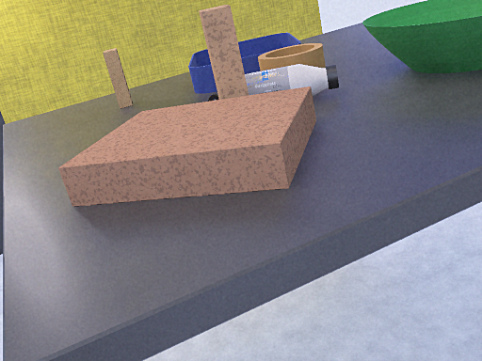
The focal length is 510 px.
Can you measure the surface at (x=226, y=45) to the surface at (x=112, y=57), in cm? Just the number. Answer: 34.3
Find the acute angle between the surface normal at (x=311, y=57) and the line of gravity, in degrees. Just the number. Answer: 89
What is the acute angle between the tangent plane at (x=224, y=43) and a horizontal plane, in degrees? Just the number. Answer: 90
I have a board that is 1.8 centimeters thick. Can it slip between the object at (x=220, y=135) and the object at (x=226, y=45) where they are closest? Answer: no
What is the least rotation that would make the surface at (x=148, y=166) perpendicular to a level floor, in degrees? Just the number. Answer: 0
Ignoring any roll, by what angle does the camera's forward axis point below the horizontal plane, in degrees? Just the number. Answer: 21
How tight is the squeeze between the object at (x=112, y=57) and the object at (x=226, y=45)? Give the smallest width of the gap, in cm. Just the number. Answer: 29.6
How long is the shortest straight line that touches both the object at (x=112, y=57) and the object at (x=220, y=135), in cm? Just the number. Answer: 27.1
